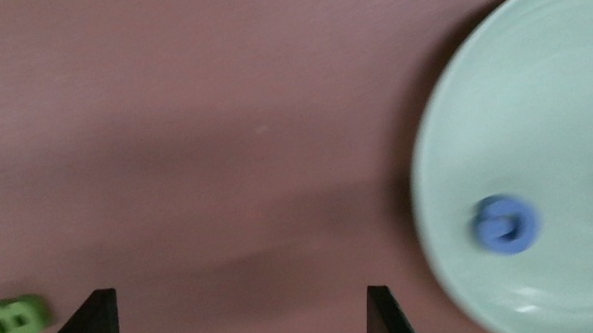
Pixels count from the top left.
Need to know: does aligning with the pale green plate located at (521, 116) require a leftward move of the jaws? No
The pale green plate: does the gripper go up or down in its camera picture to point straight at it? up
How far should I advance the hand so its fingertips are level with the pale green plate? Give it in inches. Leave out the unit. 2.4
